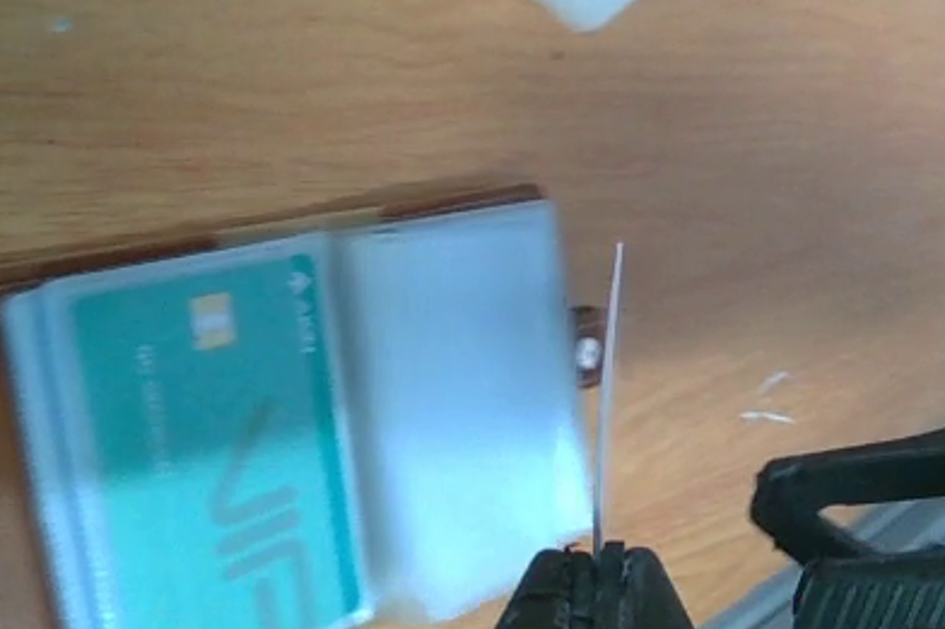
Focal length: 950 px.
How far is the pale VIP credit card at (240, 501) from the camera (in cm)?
19.9
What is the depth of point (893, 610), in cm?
15.3
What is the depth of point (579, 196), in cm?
29.9
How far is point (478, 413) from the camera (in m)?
0.236
